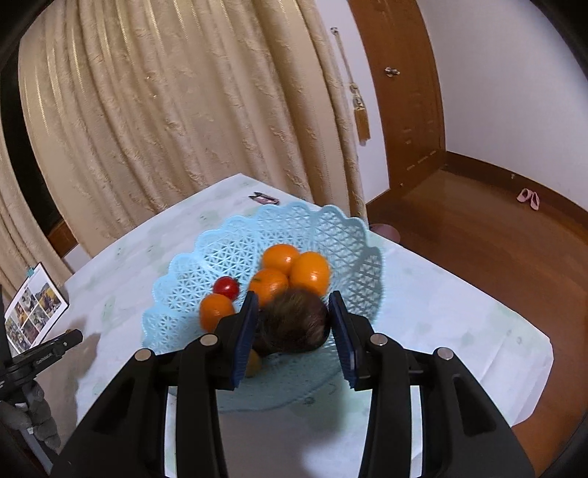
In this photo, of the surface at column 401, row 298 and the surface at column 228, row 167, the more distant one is the surface at column 228, row 167.
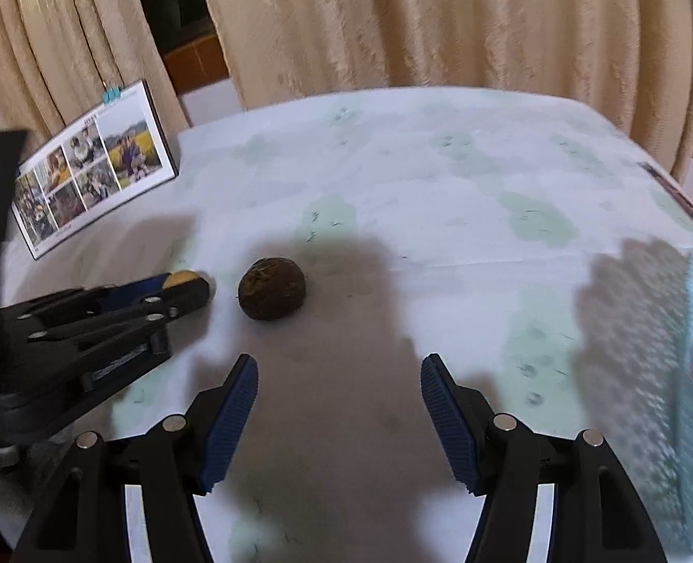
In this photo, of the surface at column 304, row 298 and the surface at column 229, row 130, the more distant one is the surface at column 229, row 130.
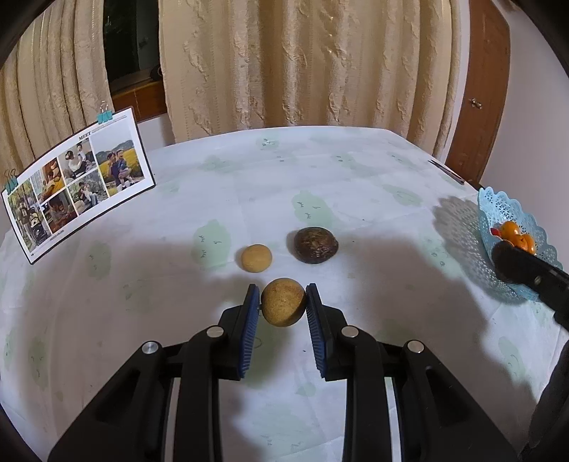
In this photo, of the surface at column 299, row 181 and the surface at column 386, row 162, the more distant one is the surface at column 386, row 162.
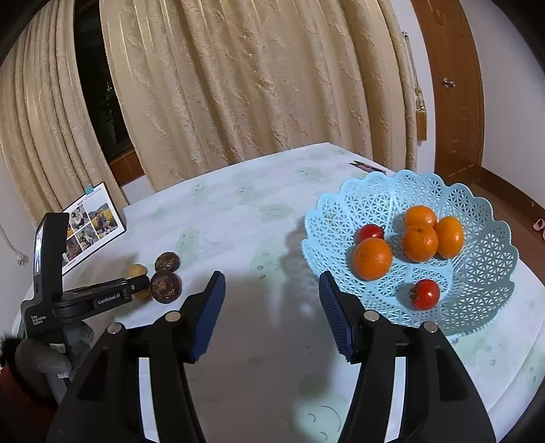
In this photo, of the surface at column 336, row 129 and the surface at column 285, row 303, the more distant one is the surface at column 336, row 129.
